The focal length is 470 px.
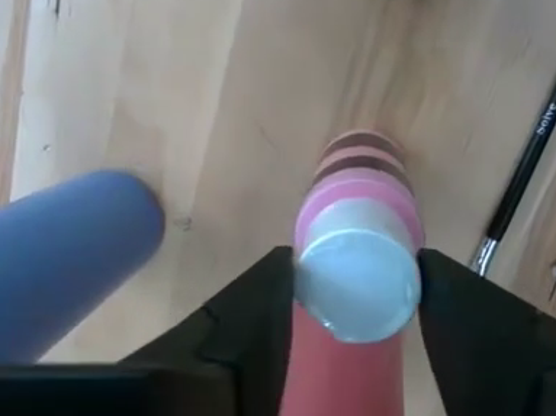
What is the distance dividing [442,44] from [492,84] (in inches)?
0.95

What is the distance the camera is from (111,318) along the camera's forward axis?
24.4 cm

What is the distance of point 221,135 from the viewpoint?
0.20 m

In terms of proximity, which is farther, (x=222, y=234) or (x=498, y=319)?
(x=222, y=234)

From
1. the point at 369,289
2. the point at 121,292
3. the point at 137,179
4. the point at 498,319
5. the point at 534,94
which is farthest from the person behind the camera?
the point at 121,292

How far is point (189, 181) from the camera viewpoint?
0.21 metres

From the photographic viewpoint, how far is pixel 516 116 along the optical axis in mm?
169

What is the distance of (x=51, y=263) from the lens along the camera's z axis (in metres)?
0.15

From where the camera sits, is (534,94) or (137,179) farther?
(137,179)

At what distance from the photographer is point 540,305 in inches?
7.43

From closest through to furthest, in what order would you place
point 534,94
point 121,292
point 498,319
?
point 498,319 < point 534,94 < point 121,292

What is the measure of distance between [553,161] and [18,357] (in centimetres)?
19.1

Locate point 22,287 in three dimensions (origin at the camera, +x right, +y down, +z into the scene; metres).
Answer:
(-0.074, 0.023, 0.142)

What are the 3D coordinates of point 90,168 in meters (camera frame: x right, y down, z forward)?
(-0.084, -0.018, 0.219)

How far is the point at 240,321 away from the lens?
0.240 ft

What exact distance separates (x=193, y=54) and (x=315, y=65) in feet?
0.16

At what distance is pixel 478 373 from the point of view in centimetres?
7.3

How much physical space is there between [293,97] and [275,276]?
0.368 ft

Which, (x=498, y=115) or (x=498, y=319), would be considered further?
(x=498, y=115)

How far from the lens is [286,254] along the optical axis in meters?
0.10

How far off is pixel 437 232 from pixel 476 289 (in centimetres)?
11.3

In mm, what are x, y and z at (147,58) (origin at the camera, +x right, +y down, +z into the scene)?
(-53, -62, 196)

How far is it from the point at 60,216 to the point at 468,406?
0.14 m
